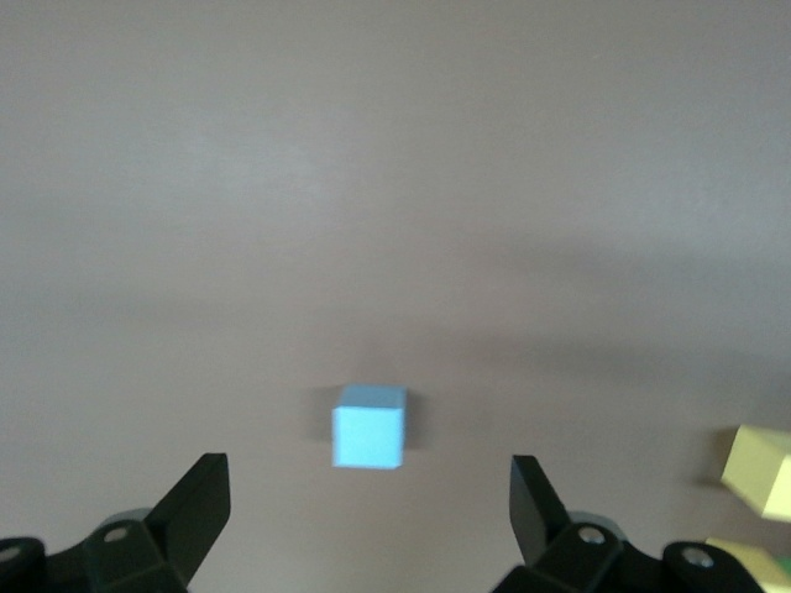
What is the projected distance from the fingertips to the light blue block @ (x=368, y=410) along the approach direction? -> I'd say 27.5 cm.
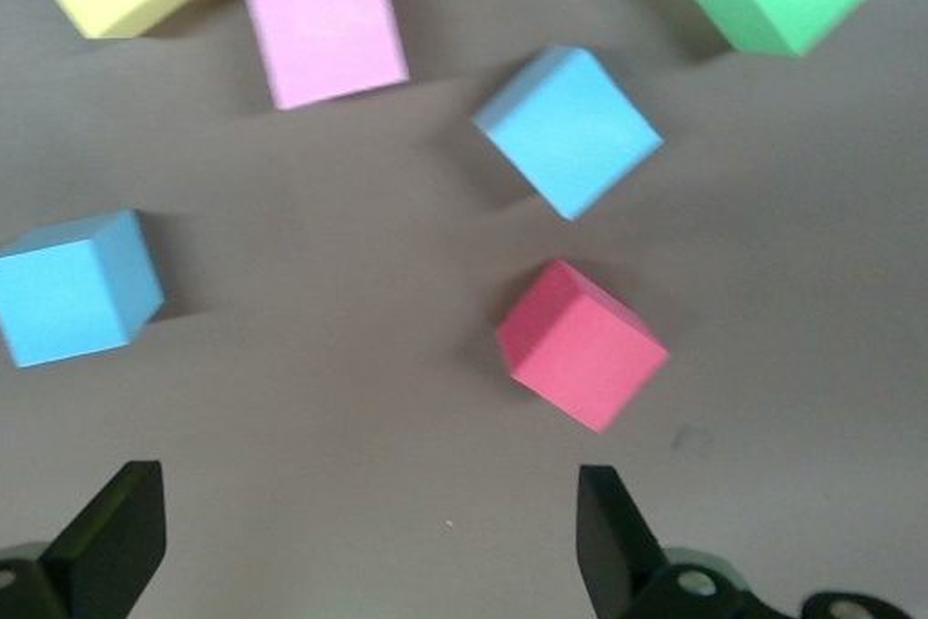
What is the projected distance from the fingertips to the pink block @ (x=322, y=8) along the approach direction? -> I'd say 16.8 cm.
